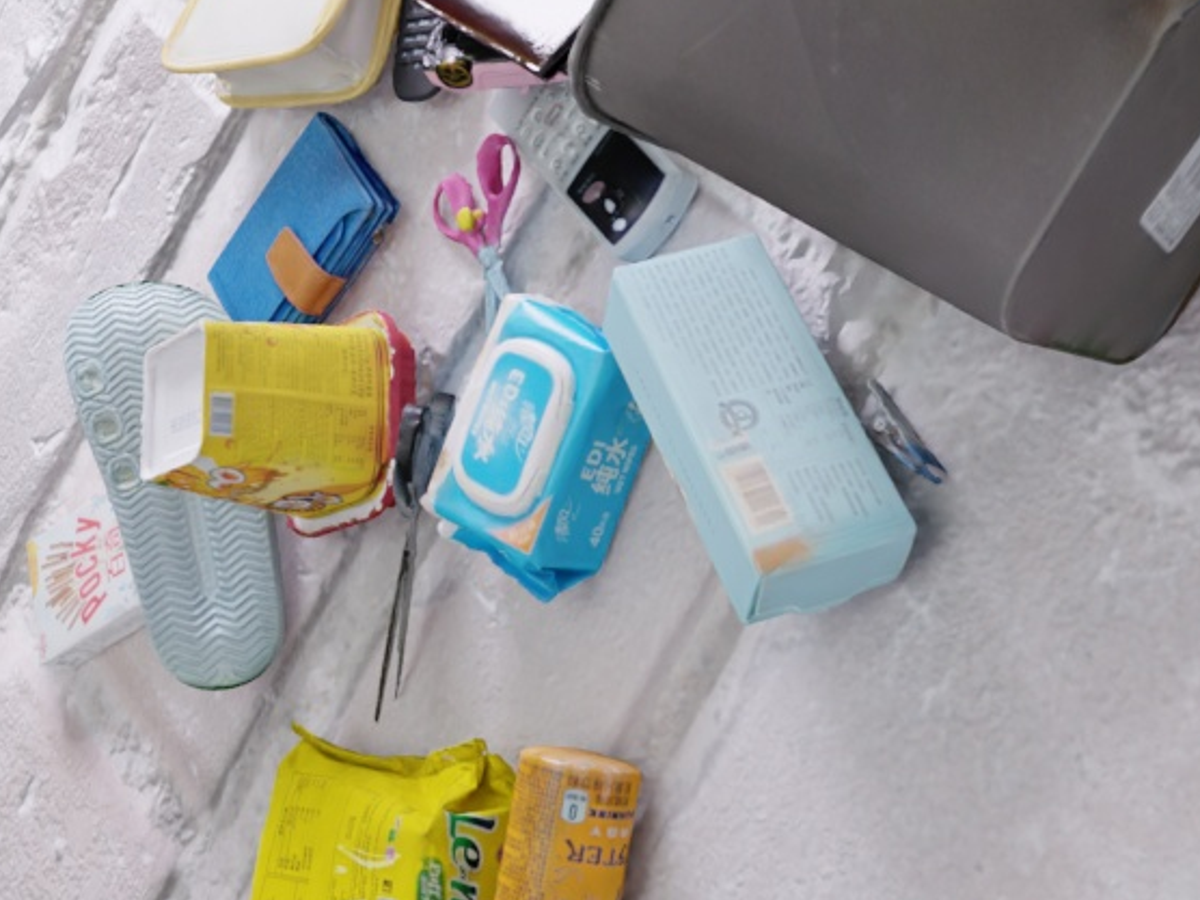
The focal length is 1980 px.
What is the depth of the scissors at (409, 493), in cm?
103.3
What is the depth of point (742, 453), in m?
0.862
